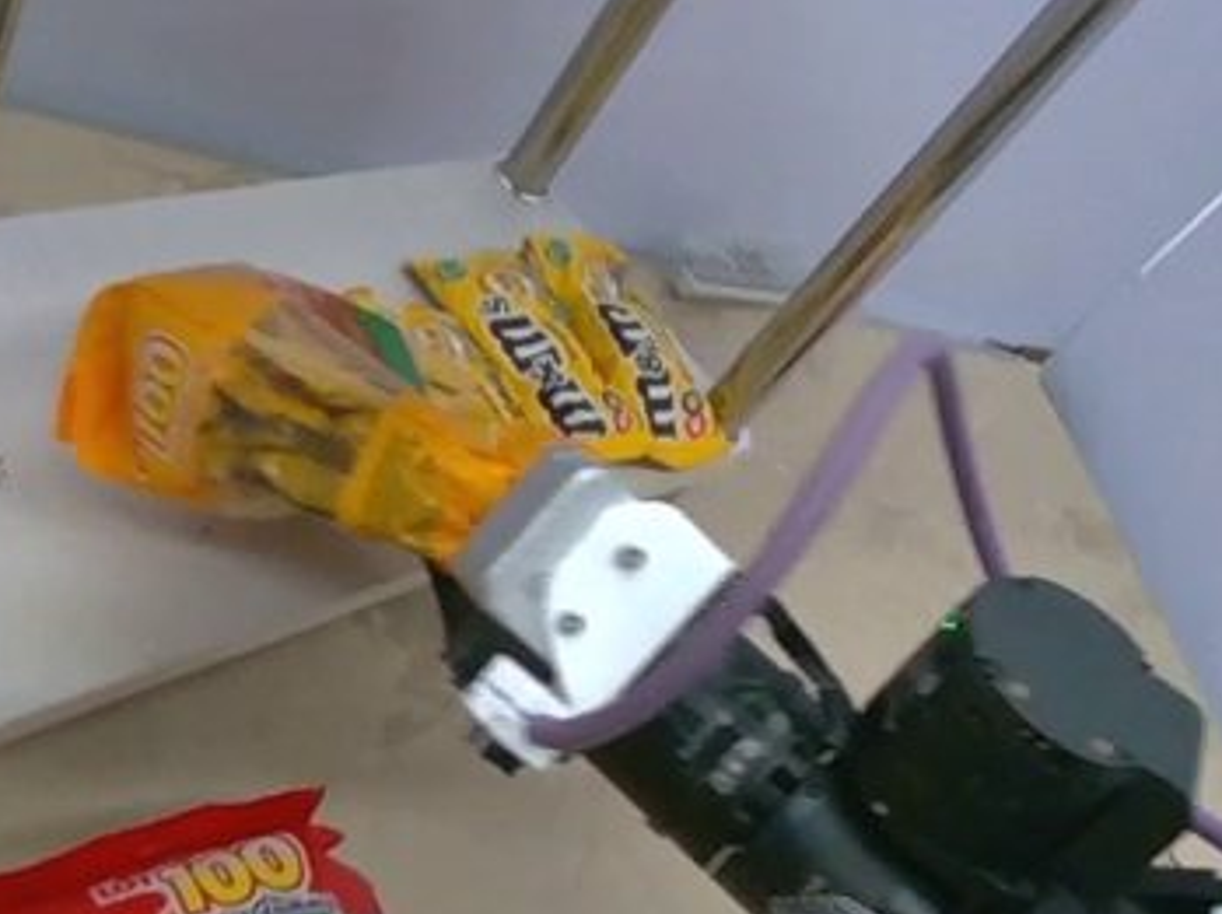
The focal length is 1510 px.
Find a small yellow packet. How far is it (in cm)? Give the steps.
Location: (586, 271)
Edge pixels: (561, 235), (705, 463)
Size in the image = sqrt((705 - 561)^2 + (463 - 235)^2) = 270 px
Actual size ≈ 12.3 cm
Depth = focal length * actual size / size in the image = 1510 * 12.3 / 270 = 68.8 cm
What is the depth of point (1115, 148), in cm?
92.3
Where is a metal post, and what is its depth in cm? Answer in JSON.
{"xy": [1090, 1], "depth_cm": 52.7}
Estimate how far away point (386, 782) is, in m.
0.60
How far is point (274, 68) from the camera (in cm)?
76.7
